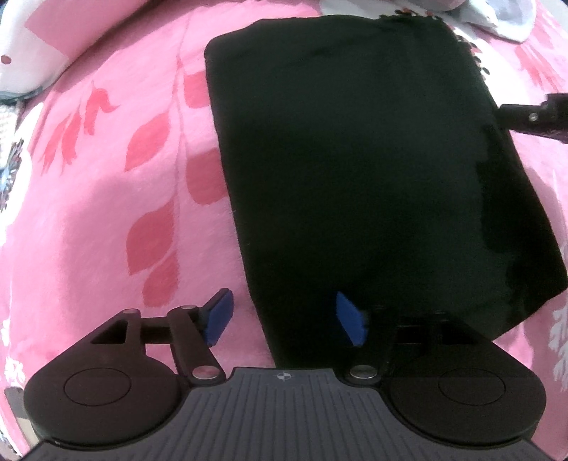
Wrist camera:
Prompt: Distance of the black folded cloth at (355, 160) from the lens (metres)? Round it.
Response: 0.15

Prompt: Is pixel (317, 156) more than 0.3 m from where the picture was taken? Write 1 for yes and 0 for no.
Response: 0

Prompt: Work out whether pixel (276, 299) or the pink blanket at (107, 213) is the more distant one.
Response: pink blanket at (107, 213)

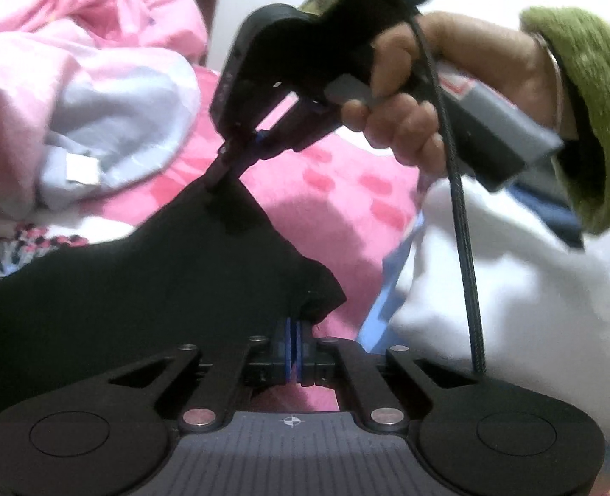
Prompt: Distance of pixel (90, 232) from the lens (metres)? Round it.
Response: 0.21

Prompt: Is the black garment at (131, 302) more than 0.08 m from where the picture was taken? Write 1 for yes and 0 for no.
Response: 1

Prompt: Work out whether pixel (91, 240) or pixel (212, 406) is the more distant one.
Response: pixel (91, 240)

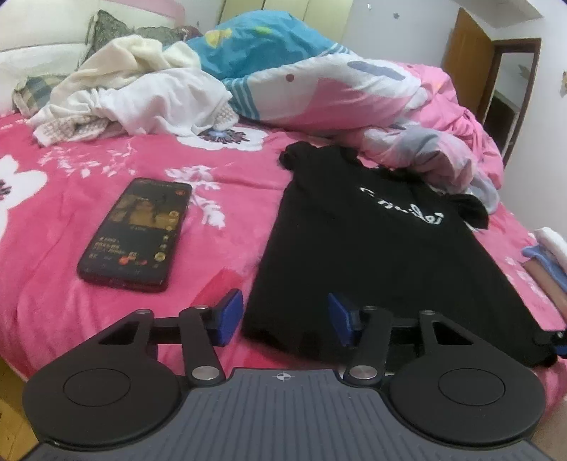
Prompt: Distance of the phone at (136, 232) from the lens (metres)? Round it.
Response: 0.20

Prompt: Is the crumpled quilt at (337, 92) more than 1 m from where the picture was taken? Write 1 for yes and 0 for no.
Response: 0

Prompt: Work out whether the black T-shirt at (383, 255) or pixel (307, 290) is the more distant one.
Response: black T-shirt at (383, 255)

